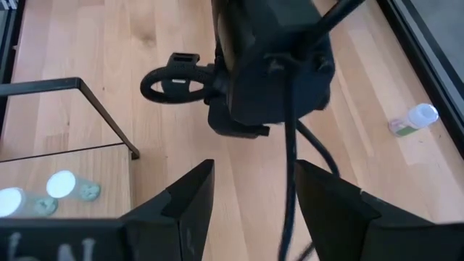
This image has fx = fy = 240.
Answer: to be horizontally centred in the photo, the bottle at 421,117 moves left.
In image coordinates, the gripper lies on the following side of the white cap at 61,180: right.
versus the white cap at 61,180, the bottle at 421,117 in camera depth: farther
